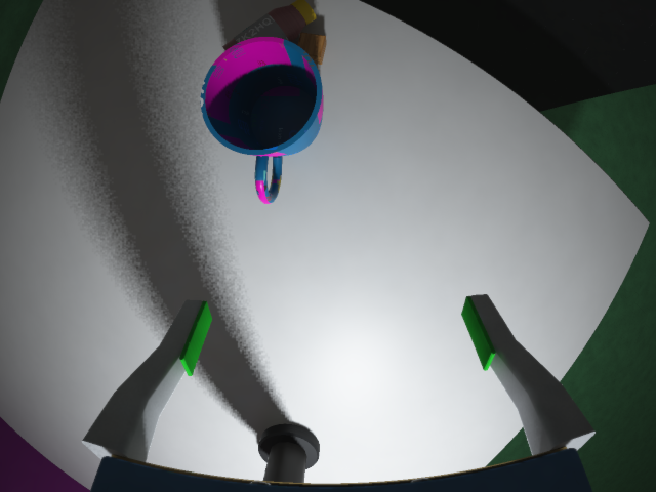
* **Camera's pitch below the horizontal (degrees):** 78
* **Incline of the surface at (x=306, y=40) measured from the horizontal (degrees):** 0
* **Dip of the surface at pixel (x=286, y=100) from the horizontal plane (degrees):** 0
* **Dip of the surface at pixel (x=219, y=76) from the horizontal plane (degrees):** 89
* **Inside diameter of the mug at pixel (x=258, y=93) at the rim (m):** 0.09
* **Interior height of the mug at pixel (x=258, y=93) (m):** 0.12
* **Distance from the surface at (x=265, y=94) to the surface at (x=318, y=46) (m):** 0.08
